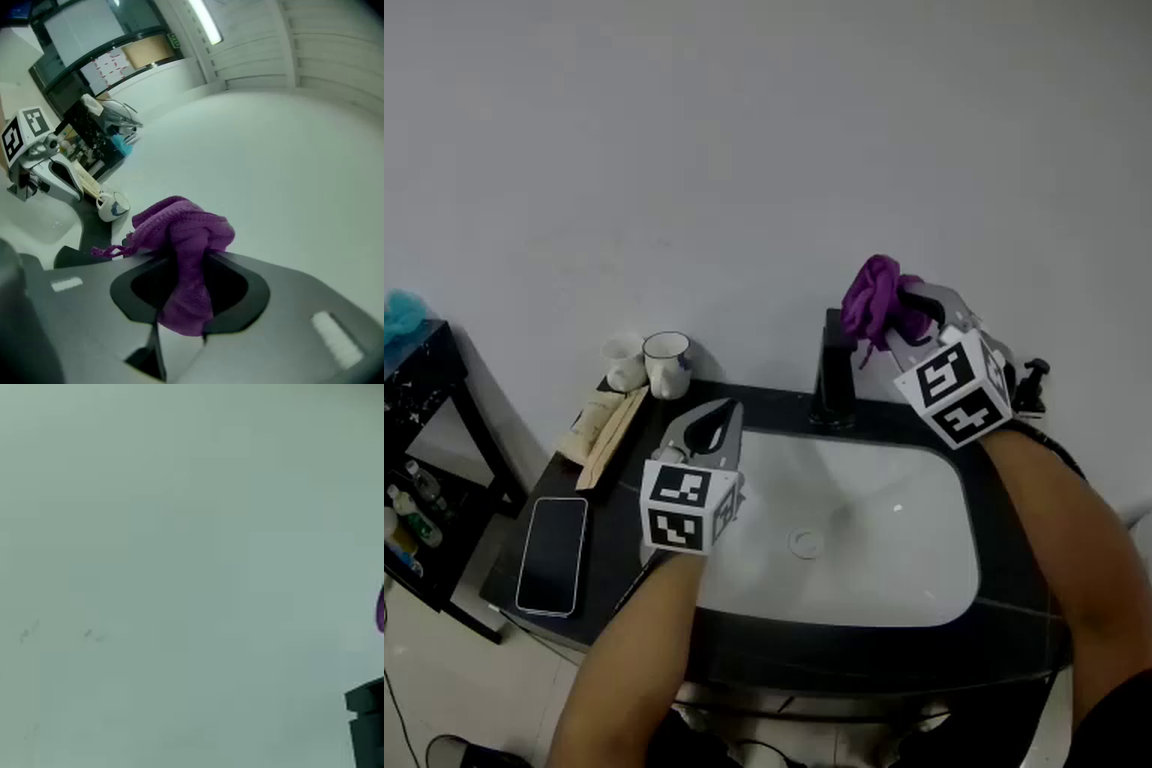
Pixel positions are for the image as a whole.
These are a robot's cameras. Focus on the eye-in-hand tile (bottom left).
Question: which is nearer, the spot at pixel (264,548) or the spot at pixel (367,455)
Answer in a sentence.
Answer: Between the spot at pixel (264,548) and the spot at pixel (367,455), the one more in the foreground is the spot at pixel (264,548).

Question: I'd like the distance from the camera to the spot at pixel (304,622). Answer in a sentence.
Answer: Looking through the camera, the spot at pixel (304,622) is about 12.4 inches away.

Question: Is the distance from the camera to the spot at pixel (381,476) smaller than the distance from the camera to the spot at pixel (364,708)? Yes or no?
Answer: no

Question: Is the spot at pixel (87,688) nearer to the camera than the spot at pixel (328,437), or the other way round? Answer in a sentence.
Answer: Of the spot at pixel (87,688) and the spot at pixel (328,437), the one nearer the lens is the spot at pixel (87,688).

